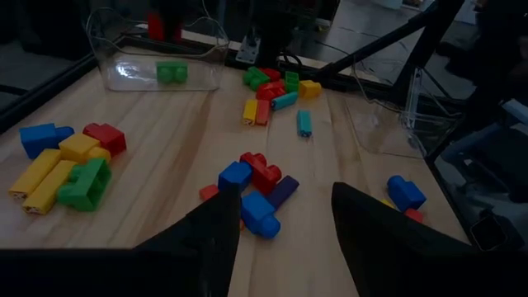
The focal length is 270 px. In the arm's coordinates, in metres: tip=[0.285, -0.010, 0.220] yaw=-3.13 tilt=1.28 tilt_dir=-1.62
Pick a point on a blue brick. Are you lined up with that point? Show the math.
Blue brick: pixel (261, 222)
Going straight down, the gripper lands: below the image
Error right in the image: about 0.022 m
Error up in the image: about 0.136 m
Image right, in the arm's axes = (cos(yaw), sin(yaw)) = (cos(-3.13), sin(-3.13)) = (-1.000, -0.012)
Image up, in the arm's axes = (-sin(yaw), cos(yaw)) = (0.012, -1.000)
Move = error right * image right + error up * image up = 0.022 * (-1.000, -0.012) + 0.136 * (0.012, -1.000) = (-0.020, -0.136) m
Goal = tip + move = (0.285, -0.010) + (-0.020, -0.136) = (0.265, -0.146) m
Distance to move = sqrt((-0.020)^2 + (-0.136)^2) = 0.137 m
Lined up (within 0.02 m)? 0.137 >= 0.02, so no
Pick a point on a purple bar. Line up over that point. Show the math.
Purple bar: pixel (285, 189)
Going straight down, the gripper lands: below the image
Error right in the image: about 0.057 m
Error up in the image: about 0.208 m
Image right, in the arm's axes = (cos(yaw), sin(yaw)) = (cos(-3.13), sin(-3.13)) = (-1.000, -0.012)
Image up, in the arm's axes = (-sin(yaw), cos(yaw)) = (0.012, -1.000)
Move = error right * image right + error up * image up = 0.057 * (-1.000, -0.012) + 0.208 * (0.012, -1.000) = (-0.055, -0.209) m
Goal = tip + move = (0.285, -0.010) + (-0.055, -0.209) = (0.230, -0.219) m
Distance to move = sqrt((-0.055)^2 + (-0.209)^2) = 0.216 m
Lined up already (within 0.02 m)? 0.216 >= 0.02, so no
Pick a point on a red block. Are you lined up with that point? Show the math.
Red block: pixel (105, 133)
Going straight down, the gripper lands: below the image
Error right in the image: about -0.214 m
Error up in the image: about 0.248 m
Image right, in the arm's axes = (cos(yaw), sin(yaw)) = (cos(-3.13), sin(-3.13)) = (-1.000, -0.012)
Image up, in the arm's axes = (-sin(yaw), cos(yaw)) = (0.012, -1.000)
Move = error right * image right + error up * image up = -0.214 * (-1.000, -0.012) + 0.248 * (0.012, -1.000) = (0.217, -0.245) m
Goal = tip + move = (0.285, -0.010) + (0.217, -0.245) = (0.502, -0.255) m
Distance to move = sqrt(0.217^2 + (-0.245)^2) = 0.327 m
Lined up (within 0.02 m)? 0.327 >= 0.02, so no
